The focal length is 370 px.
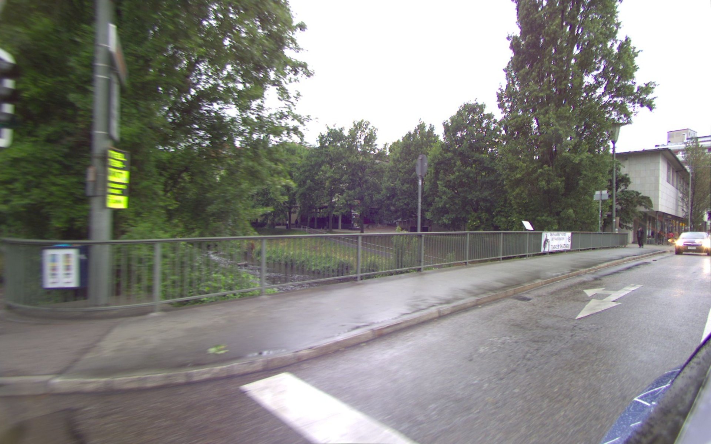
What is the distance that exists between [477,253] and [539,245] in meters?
5.19

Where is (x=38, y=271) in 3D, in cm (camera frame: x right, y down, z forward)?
(-412, 68, 485)

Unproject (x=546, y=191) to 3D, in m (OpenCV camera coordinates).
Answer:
(16.36, -2.15, 30.69)

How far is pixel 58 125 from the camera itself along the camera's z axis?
649 cm

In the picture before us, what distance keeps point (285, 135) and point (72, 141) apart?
447 centimetres

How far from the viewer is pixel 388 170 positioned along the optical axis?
4300 cm

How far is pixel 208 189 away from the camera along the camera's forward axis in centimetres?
834

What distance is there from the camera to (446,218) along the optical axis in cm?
3430

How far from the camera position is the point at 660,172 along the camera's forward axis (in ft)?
125

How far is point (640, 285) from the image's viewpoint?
879 cm

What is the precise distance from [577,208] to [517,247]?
68.0 feet

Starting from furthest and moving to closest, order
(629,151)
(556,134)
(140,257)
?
(629,151), (556,134), (140,257)

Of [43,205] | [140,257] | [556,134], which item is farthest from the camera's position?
[556,134]

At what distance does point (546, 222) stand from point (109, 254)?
29595mm

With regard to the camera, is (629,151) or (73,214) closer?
(73,214)

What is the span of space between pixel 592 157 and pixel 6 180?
31506 millimetres

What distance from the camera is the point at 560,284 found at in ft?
29.3

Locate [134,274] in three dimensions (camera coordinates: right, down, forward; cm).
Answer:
(-294, 75, 501)

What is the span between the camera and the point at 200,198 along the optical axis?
8.30 meters

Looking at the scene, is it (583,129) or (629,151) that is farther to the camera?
(629,151)

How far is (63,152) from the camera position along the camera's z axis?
6.69 metres

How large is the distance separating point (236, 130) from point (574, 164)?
85.2 ft
